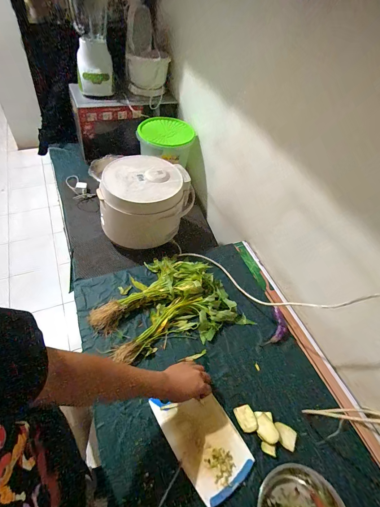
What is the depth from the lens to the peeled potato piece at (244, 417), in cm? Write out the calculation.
Edges: (241, 405), (251, 433)
Actual size across the line of sight ≈ 7.2 cm
Apparent size = √((251 - 241)² + (433 - 405)²) = 30 px
Focal length ≈ 250 px
Distance from the camera = focal length · actual size / apparent size = 250 · 7.2 / 30 = 60.0 cm
